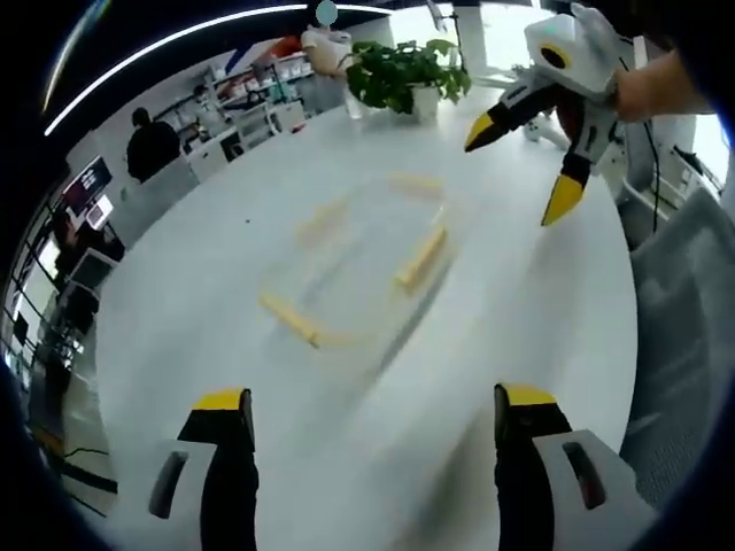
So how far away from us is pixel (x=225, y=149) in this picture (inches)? 83.0 in
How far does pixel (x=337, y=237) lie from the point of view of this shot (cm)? 31.4 cm
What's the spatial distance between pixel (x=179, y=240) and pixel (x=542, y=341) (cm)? 68.5 cm
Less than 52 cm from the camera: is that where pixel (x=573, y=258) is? yep
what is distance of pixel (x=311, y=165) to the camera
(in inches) 20.2 in
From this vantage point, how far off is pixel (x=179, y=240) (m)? 0.443 m
